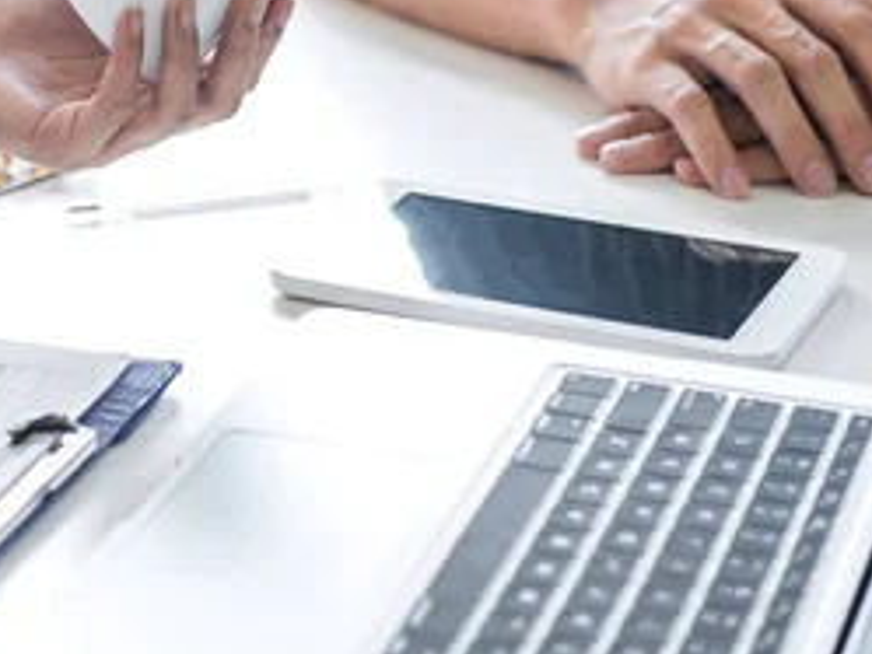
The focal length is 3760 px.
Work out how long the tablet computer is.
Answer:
0.19 m
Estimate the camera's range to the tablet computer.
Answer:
1.35 m
